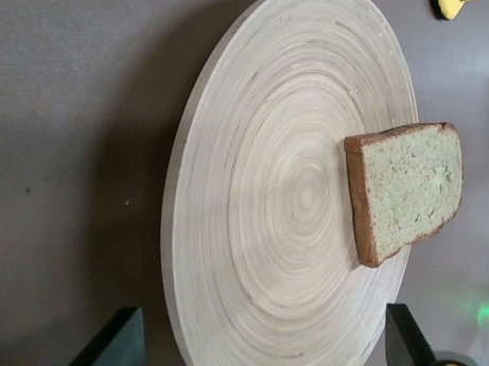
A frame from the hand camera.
Getting the round light-wood plate at (278, 312) to the bread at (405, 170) means moving it which way on screen, right or left?
[a] right
[b] left
[a]
Say the robot moves its gripper 330 mm forward in the direction it's pointing. Would the fingertips end up past where they'd be level with the bread?
[a] Yes
[b] No
[a]
Considering only up and down in the image, which one takes the gripper toward the bread?
[a] down
[b] up
[b]
To put the round light-wood plate at (278, 312) at the bread, which way in the frame must it move? Choose up or down.
[a] down
[b] up
[b]
